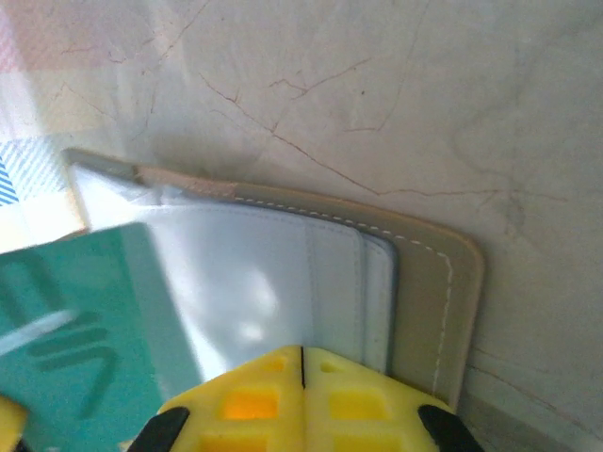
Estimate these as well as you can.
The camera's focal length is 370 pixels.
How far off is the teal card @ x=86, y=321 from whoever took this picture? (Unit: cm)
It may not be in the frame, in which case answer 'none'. 10.5 centimeters
